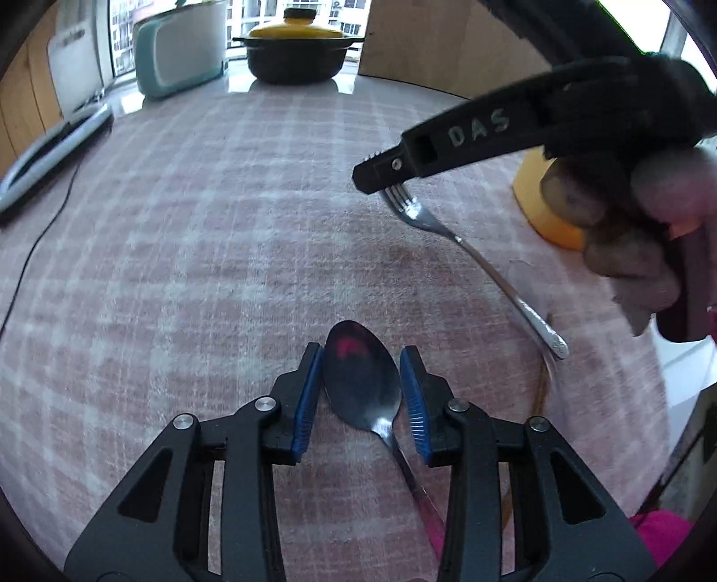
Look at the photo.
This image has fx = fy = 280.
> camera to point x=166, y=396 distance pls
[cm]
10 centimeters
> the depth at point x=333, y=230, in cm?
17 centimeters
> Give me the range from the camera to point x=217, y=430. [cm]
7 centimeters
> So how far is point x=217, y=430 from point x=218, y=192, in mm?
162 millimeters
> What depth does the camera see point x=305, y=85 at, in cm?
31 centimeters
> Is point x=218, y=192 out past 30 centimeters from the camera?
nope
